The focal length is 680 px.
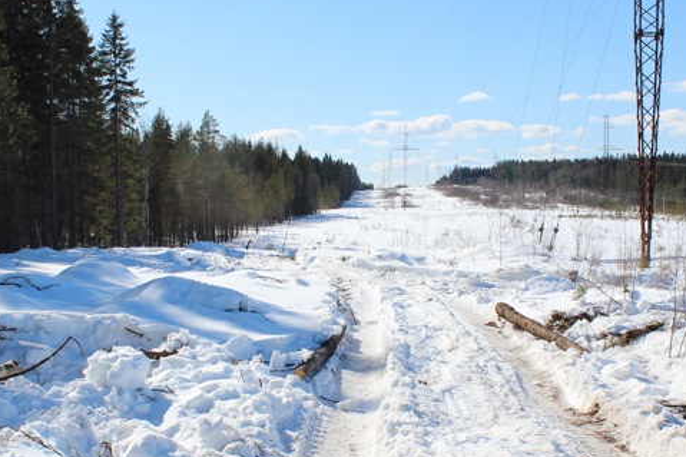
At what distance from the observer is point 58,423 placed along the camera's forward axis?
5.95 m

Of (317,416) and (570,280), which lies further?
(570,280)

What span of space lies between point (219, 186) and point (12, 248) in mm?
33048

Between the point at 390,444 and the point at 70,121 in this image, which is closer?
the point at 390,444

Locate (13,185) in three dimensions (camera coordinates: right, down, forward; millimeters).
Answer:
(-16666, -2054, 34662)

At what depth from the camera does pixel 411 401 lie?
7.77m

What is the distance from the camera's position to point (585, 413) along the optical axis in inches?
306

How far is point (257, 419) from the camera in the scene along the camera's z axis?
6.67m

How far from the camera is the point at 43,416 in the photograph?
6151 millimetres

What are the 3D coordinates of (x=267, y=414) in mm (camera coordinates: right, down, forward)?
(-794, 1953, 6903)

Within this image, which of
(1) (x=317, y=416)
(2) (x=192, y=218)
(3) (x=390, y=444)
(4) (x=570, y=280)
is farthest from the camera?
(2) (x=192, y=218)

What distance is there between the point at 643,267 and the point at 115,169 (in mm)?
34942

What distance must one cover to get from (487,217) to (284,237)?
19.4 meters

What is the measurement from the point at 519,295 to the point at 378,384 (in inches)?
336

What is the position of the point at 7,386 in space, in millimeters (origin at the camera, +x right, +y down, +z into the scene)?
(-3454, 1634, 6834)

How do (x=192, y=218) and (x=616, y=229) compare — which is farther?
(x=192, y=218)

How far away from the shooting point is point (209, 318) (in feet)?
36.7

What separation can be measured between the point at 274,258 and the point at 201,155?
33099 millimetres

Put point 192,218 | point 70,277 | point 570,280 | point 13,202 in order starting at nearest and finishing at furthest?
point 70,277 → point 570,280 → point 13,202 → point 192,218

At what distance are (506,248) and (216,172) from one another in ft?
134

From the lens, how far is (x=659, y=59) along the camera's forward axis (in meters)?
18.9

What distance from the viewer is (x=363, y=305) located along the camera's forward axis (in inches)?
657

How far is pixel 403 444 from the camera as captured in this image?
635 centimetres
